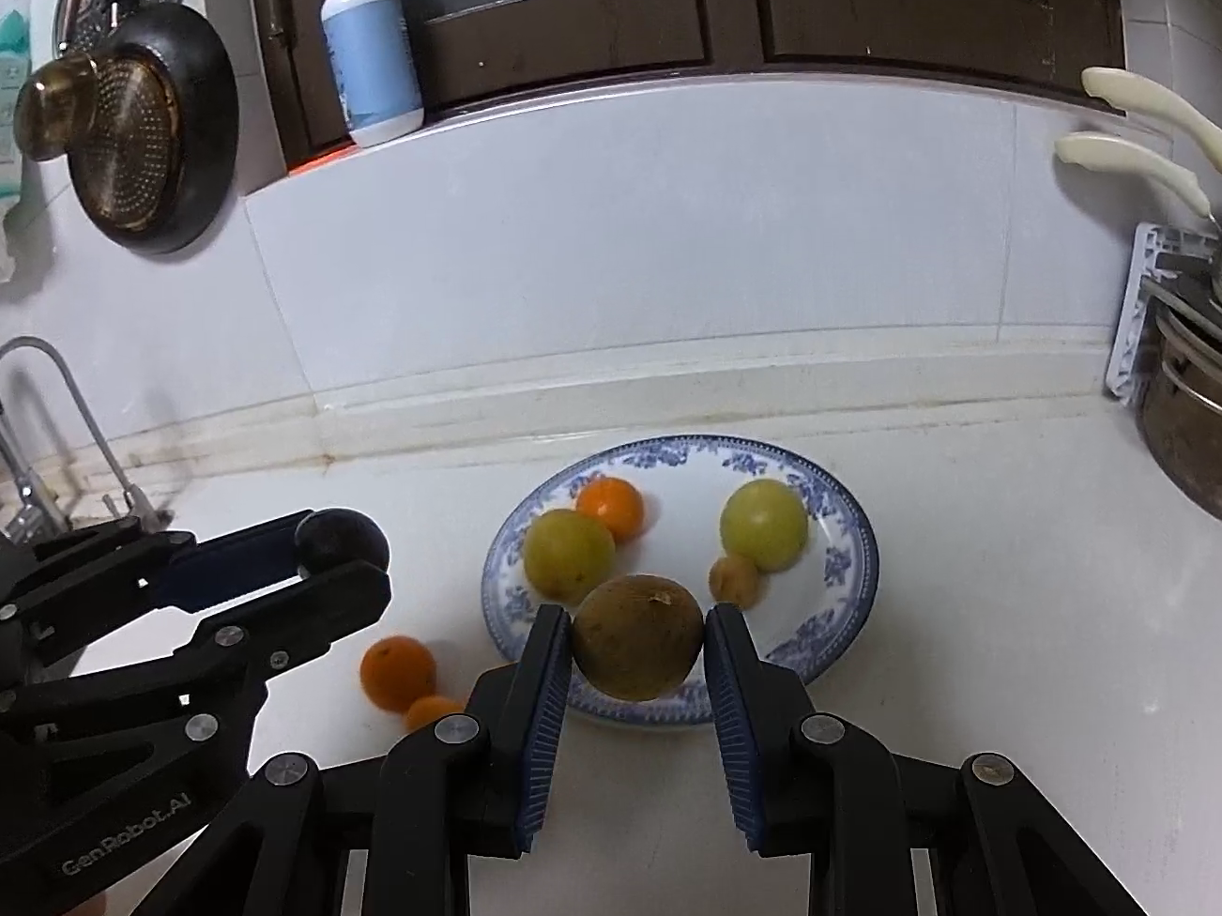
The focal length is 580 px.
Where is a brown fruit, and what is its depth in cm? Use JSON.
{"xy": [636, 633], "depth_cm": 10.9}
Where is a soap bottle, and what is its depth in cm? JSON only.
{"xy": [365, 37], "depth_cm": 28.1}
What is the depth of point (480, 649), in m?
0.288
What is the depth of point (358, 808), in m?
0.063
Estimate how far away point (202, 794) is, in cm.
6.1
